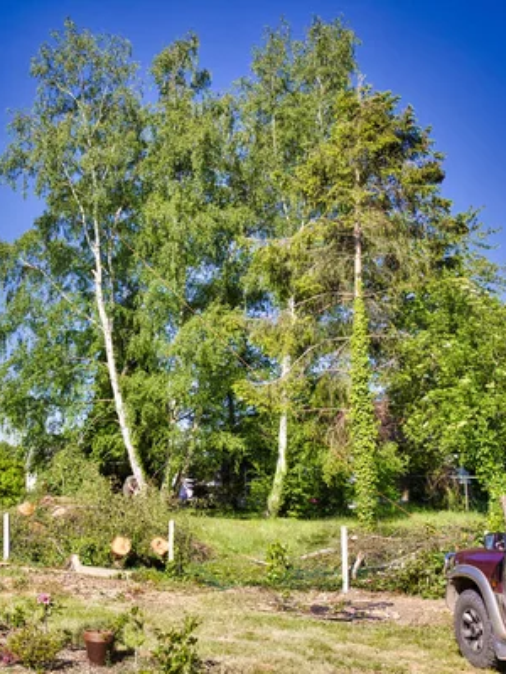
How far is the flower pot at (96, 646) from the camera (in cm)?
732.0
